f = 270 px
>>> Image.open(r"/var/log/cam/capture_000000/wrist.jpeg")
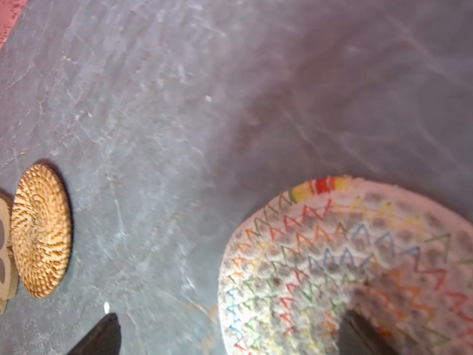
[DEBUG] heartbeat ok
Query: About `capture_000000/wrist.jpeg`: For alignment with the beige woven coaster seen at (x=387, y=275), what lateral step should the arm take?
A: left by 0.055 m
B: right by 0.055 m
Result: B
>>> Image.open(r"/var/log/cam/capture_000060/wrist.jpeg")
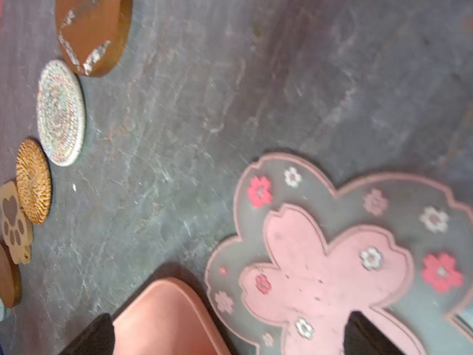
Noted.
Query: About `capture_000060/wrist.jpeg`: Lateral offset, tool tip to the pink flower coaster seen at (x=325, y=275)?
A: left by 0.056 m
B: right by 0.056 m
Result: B
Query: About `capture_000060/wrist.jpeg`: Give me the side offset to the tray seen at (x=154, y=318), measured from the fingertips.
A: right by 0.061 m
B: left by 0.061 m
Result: B
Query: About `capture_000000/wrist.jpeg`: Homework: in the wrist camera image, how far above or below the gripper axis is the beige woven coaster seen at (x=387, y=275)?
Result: Up by 0.019 m.
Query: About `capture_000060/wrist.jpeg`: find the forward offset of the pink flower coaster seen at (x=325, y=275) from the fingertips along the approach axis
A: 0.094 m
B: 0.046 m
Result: B
